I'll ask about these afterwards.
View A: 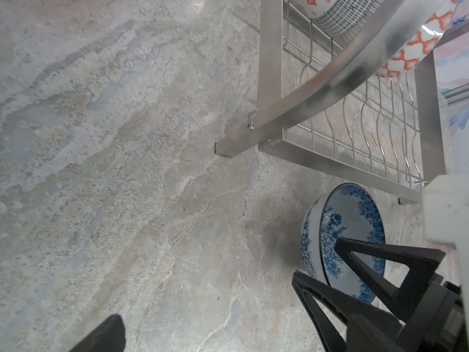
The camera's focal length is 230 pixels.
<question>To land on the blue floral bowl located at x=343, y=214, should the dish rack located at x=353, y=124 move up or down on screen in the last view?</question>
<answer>down</answer>
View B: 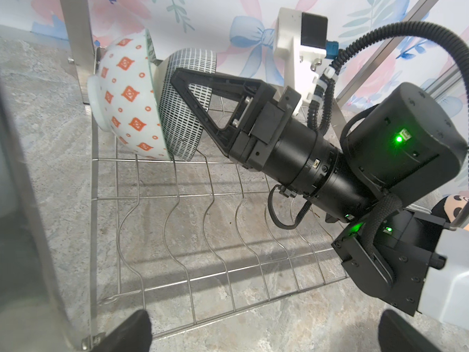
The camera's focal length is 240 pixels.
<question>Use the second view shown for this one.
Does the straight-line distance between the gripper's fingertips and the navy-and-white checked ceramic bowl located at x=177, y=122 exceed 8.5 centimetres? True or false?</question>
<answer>true</answer>
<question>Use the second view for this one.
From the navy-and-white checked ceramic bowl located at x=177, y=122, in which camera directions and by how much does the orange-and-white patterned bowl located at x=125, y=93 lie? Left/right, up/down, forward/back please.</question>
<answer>3.2 centimetres left, 1.5 centimetres up and 2.7 centimetres back</answer>
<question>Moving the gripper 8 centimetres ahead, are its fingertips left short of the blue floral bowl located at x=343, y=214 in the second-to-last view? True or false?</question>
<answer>true</answer>
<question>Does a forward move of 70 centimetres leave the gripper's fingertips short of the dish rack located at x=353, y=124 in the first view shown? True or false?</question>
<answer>false</answer>
